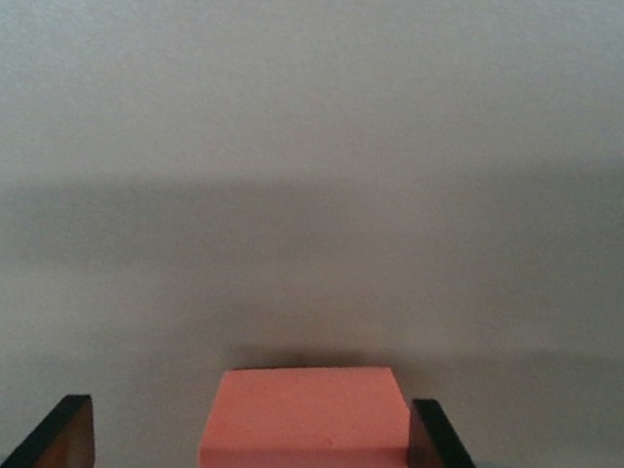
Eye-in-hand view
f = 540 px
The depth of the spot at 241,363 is 0.20 metres.
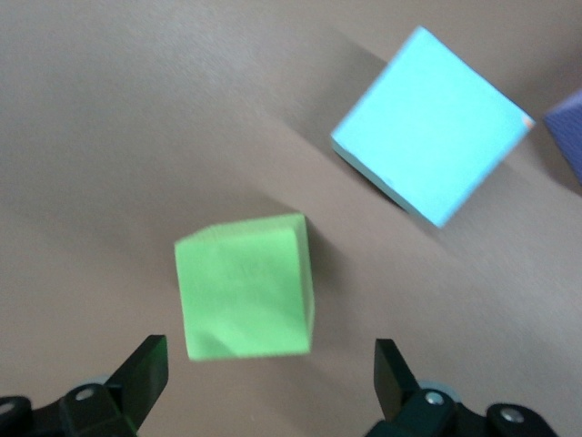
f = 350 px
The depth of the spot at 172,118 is 0.22 metres.
